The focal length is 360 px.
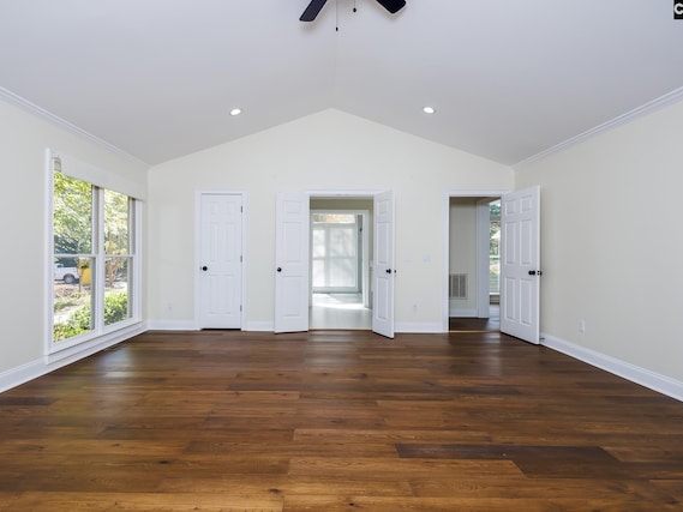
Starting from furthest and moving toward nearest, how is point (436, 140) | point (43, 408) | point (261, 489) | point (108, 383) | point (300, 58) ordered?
point (436, 140), point (300, 58), point (108, 383), point (43, 408), point (261, 489)

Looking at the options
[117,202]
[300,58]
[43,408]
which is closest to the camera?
[43,408]

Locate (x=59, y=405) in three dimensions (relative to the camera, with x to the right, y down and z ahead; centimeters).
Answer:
(-216, 115, 269)

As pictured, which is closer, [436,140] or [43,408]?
[43,408]

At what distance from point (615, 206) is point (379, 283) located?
2.95 meters

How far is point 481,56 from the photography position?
3.36 meters

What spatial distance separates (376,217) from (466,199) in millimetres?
2312

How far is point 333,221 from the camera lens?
10.9 meters

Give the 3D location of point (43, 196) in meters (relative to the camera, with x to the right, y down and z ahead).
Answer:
(-2.83, -0.57, 3.33)

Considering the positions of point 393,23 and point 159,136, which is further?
point 159,136

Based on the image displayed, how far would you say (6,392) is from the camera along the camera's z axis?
114 inches

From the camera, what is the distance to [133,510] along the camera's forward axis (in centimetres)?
162

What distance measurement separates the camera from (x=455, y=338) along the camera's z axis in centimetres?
523

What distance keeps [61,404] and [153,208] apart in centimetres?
340

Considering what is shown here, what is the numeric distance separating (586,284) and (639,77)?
84.1 inches

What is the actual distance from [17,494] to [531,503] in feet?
8.11

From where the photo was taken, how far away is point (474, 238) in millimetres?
7092

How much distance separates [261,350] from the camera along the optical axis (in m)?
4.41

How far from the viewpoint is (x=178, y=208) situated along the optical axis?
5.45 m

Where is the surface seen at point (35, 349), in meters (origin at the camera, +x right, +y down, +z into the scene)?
(-2.86, 0.87, 3.27)

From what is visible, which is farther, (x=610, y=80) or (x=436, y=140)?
(x=436, y=140)

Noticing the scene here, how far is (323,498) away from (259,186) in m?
4.54

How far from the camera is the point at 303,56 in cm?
386
